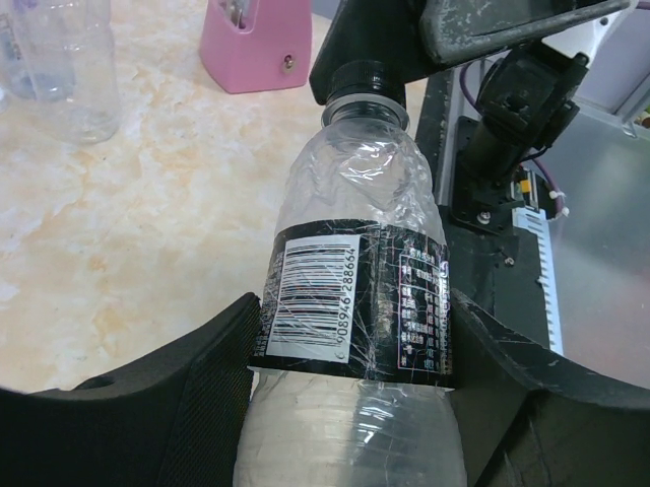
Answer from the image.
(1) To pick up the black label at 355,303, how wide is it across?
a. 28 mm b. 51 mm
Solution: b.
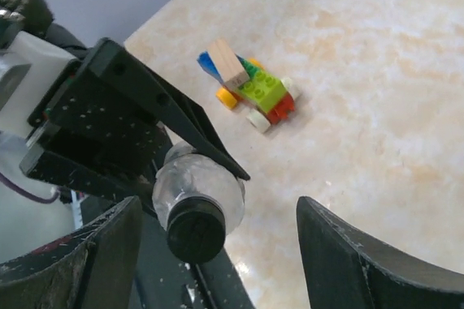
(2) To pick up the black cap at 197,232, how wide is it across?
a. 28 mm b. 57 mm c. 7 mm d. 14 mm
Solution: a.
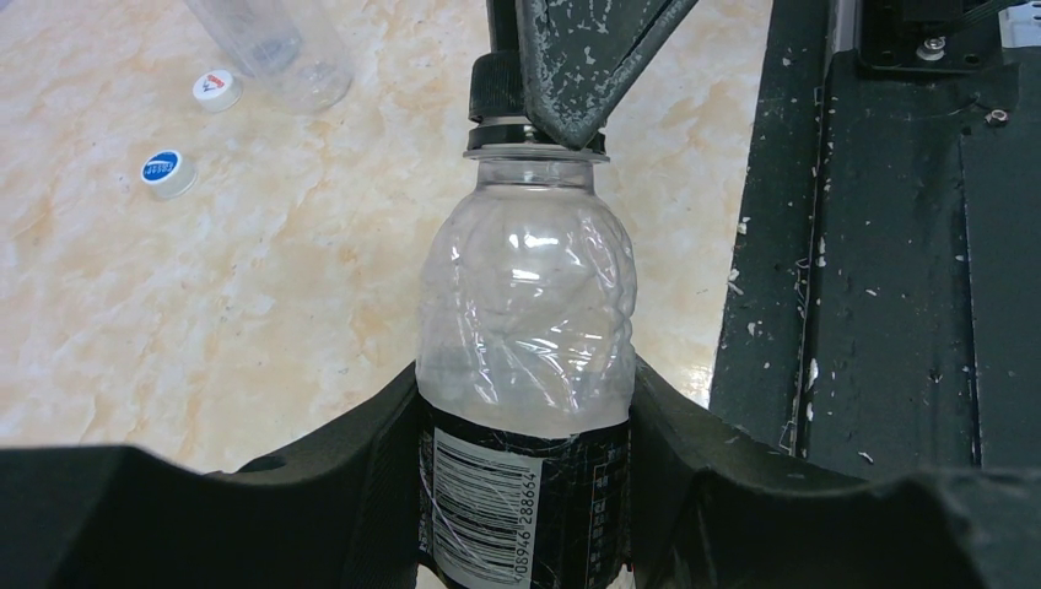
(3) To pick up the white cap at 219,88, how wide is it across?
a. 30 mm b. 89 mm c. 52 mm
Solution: a.
